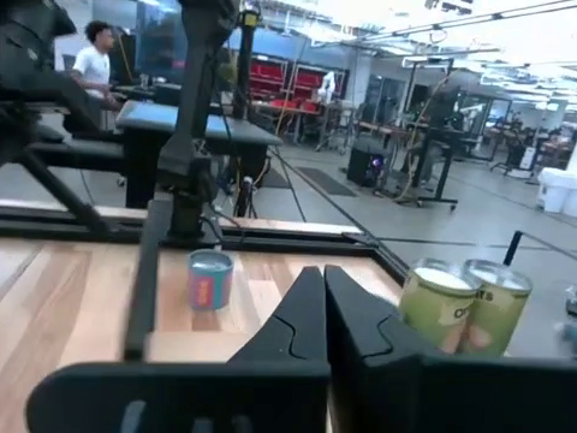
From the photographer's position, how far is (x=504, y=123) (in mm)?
5313

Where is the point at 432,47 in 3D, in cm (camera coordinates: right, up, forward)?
(194.0, 228.5, 529.3)

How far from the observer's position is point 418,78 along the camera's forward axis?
517.7 cm

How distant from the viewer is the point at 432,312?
1.244 ft

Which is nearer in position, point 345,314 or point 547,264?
point 345,314

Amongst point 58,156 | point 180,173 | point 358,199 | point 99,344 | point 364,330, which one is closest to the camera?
point 364,330

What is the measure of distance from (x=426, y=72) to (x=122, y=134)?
4942mm

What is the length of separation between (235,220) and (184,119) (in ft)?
0.907

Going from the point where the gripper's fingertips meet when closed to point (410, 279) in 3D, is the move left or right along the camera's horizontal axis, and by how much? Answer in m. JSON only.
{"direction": "right", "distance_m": 0.114}

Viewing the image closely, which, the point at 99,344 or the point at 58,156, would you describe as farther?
the point at 58,156

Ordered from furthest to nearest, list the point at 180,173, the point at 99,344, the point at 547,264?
1. the point at 547,264
2. the point at 180,173
3. the point at 99,344

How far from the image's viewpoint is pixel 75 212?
23.96 inches

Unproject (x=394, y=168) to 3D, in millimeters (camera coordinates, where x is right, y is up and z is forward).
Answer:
(1374, 614, 5069)

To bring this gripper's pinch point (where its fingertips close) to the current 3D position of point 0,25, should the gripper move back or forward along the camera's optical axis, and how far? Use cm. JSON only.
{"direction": "forward", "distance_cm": 21.9}

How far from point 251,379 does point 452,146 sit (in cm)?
519.9

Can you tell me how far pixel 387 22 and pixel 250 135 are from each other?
4901 millimetres

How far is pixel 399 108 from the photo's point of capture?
16.767 ft

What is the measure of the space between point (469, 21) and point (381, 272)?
554.3cm

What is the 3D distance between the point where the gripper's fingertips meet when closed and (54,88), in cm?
30.1

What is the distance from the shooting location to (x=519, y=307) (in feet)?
1.279

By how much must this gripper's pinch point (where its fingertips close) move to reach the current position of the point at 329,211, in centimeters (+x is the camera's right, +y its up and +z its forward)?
(41.2, 7.4, 386.8)

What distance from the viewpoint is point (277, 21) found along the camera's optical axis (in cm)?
496.2

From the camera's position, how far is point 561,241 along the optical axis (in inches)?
170.41

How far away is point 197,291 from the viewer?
1.658ft

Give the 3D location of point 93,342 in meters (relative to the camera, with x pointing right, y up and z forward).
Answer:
(-0.213, -0.137, 0.415)

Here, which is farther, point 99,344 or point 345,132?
point 345,132

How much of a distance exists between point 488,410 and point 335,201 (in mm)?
4370
